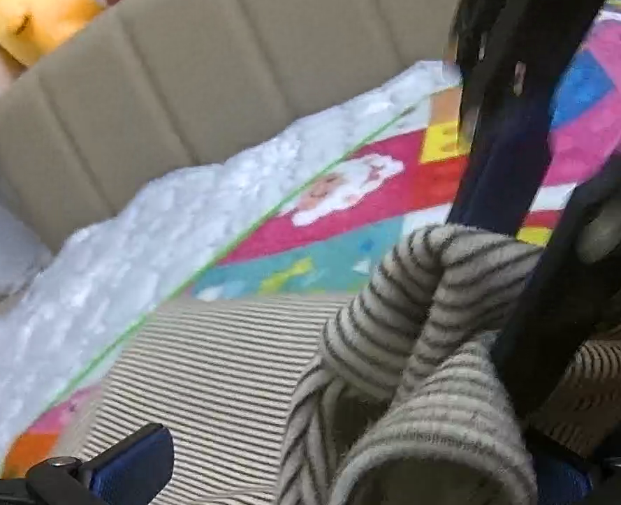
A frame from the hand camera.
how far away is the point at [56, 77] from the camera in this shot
roughly 790 mm
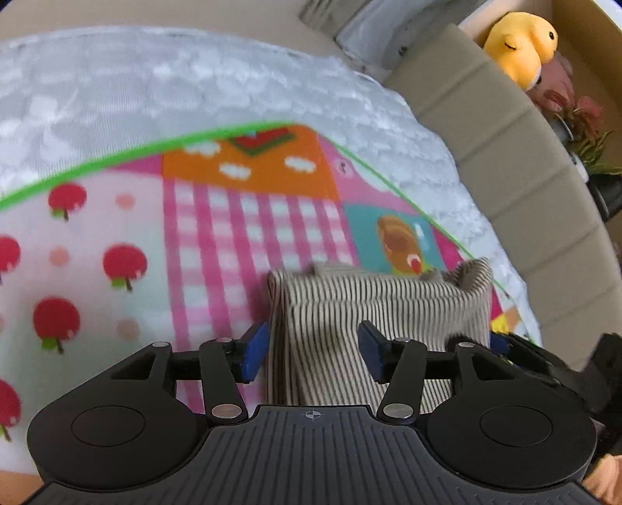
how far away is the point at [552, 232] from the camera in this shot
roughly 586 mm
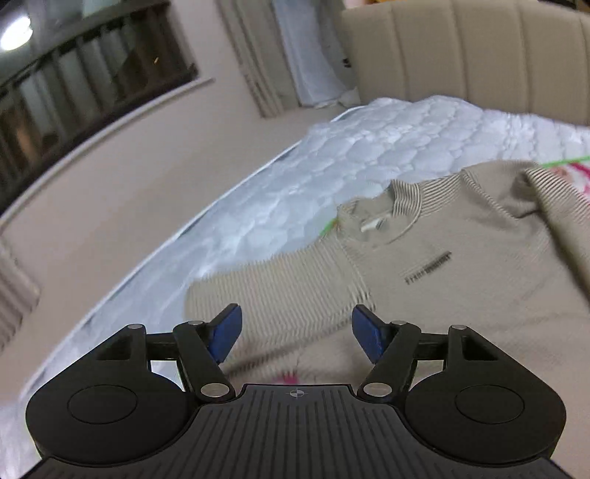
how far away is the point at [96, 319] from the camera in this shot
roughly 344 mm
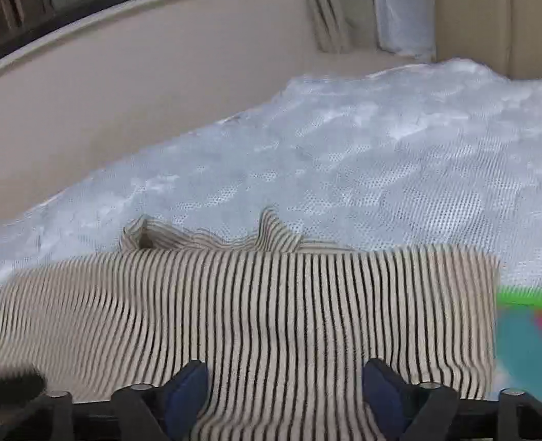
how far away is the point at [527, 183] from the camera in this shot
roughly 294 mm
